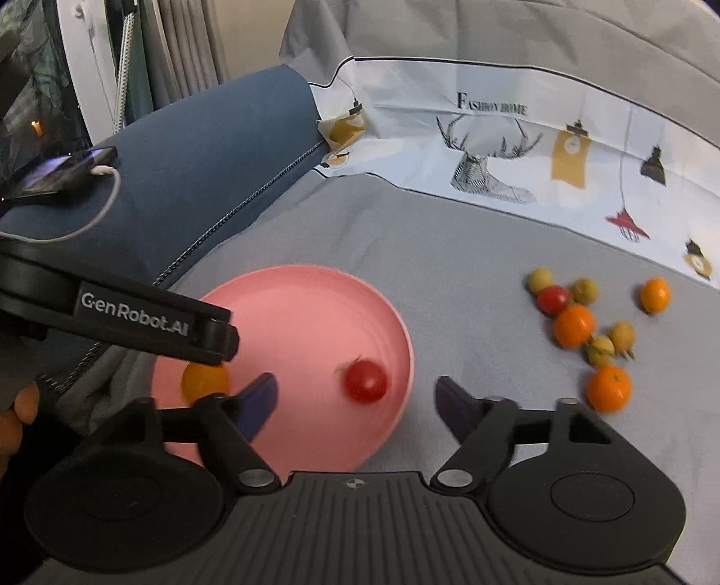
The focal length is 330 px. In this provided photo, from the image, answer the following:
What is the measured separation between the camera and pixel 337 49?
0.434 metres

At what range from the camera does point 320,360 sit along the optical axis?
0.252m

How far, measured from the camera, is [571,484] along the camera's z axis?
4.8cm

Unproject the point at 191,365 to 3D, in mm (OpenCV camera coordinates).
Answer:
(-121, 47, 221)

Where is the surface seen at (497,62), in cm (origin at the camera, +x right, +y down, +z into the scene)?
(21.7, -36.9, 38.9)

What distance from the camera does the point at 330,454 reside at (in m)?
0.199

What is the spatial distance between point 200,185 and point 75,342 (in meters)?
0.201

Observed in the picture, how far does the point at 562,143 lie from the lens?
0.415 meters

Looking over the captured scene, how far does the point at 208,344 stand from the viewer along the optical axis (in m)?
0.095

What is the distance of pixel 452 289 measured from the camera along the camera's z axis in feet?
1.005

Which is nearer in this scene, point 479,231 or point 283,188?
point 479,231

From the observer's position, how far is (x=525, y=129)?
42.3 centimetres

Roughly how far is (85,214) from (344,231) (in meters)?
0.267

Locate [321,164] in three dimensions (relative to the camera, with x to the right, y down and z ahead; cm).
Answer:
(-5.5, -21.6, 49.7)

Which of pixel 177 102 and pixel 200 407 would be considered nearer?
pixel 200 407

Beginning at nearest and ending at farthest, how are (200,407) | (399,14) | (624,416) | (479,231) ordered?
(200,407)
(624,416)
(479,231)
(399,14)

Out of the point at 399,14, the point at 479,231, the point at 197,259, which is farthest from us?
the point at 399,14

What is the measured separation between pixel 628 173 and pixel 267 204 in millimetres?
572

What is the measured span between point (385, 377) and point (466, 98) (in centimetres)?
47.2

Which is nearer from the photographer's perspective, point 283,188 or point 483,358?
point 483,358

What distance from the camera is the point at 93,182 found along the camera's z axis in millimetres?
207

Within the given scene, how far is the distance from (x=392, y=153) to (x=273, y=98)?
0.204 meters

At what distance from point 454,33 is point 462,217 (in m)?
0.325
